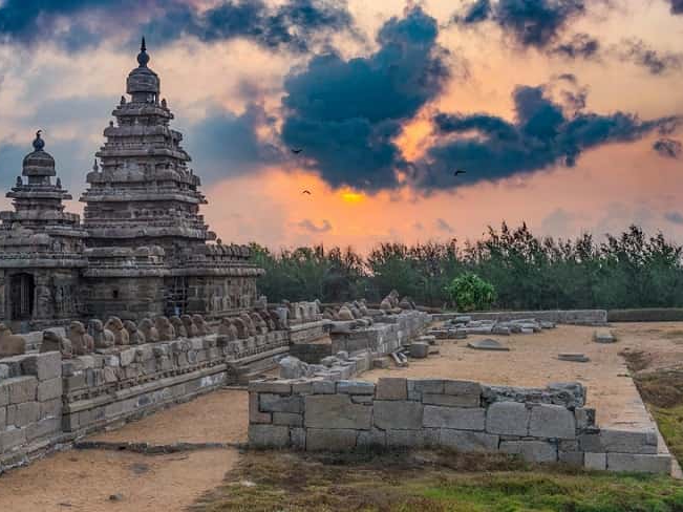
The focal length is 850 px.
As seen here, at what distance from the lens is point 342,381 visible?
11503 millimetres

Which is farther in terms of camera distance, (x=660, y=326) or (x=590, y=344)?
(x=660, y=326)

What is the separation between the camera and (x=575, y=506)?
29.2 ft

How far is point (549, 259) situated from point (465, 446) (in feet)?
101

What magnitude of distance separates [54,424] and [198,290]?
563 inches

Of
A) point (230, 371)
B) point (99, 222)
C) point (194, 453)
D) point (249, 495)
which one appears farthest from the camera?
point (99, 222)

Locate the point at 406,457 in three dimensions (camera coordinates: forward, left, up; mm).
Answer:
(10833, -831, -2584)

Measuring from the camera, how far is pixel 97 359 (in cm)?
1358

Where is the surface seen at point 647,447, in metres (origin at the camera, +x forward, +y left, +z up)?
(9.99, -3.59, -2.24)

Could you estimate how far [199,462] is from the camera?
1113cm

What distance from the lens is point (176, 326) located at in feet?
60.9

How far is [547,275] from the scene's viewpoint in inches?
1486

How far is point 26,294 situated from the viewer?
25996 millimetres

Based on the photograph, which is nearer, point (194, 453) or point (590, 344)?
point (194, 453)

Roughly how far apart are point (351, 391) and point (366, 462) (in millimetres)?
981

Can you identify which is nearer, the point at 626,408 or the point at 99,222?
the point at 626,408

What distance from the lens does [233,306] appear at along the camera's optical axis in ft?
91.9

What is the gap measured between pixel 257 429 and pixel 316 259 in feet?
115

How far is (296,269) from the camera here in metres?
44.3

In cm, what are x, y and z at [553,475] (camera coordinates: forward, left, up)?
(992, -247, -256)

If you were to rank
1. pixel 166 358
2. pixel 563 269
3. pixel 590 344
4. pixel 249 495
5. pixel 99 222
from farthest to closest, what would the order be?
1. pixel 563 269
2. pixel 99 222
3. pixel 590 344
4. pixel 166 358
5. pixel 249 495

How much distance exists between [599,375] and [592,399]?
3.13 meters

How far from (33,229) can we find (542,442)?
20.2m
